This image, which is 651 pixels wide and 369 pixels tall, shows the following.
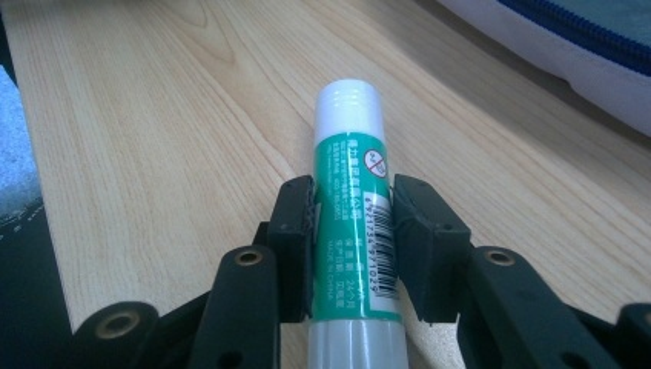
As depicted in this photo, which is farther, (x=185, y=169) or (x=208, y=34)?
(x=208, y=34)

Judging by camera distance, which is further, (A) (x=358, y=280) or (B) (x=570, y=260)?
(B) (x=570, y=260)

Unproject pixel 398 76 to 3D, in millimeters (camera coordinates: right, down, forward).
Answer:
(35, -51, 157)

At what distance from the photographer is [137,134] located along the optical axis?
0.487 feet

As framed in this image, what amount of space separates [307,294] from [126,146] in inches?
4.55

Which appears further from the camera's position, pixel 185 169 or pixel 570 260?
pixel 185 169

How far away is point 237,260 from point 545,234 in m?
0.103

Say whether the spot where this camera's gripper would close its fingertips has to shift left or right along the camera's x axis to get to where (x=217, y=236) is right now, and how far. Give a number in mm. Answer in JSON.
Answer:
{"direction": "left", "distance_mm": 47}

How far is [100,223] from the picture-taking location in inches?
4.93

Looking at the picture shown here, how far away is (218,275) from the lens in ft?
0.205

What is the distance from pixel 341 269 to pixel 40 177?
0.457 feet

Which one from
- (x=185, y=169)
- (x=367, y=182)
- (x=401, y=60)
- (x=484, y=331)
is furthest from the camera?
(x=401, y=60)

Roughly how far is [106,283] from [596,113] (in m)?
0.200

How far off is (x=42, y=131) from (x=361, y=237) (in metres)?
0.161

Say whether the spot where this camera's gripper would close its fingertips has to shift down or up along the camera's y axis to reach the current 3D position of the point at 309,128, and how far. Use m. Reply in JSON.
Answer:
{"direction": "up", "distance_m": 0.030}

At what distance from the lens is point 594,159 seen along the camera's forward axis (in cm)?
12.6

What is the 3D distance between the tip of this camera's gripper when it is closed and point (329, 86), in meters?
0.043

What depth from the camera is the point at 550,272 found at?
105 millimetres

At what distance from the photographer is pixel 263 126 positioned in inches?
5.73

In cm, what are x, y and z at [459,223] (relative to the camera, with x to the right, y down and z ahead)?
(2.9, 0.8, 7.1)

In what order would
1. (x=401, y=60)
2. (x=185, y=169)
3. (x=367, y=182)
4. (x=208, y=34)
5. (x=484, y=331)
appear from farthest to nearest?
1. (x=208, y=34)
2. (x=401, y=60)
3. (x=185, y=169)
4. (x=367, y=182)
5. (x=484, y=331)

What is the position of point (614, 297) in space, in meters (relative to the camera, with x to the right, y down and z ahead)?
(0.088, 0.034, 0.100)

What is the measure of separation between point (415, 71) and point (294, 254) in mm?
121

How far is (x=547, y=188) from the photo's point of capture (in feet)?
0.397

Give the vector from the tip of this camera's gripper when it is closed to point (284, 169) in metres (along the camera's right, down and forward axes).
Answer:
(-0.025, -0.012, 0.021)

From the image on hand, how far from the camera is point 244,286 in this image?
0.196 ft

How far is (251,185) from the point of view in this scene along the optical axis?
5.12 inches
